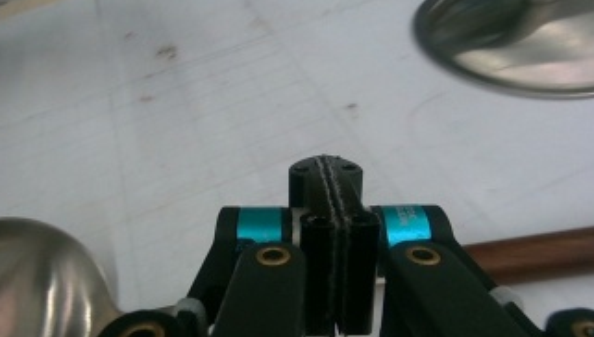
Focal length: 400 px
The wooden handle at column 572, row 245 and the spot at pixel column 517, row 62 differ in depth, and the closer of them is the wooden handle at column 572, row 245.
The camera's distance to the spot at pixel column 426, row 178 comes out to 0.19 m.
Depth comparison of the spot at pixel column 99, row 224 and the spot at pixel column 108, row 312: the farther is the spot at pixel column 99, row 224.
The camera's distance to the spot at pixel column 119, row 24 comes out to 0.35 m.
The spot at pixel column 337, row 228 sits 0.07 m from the camera.
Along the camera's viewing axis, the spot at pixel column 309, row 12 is 0.32 m out.
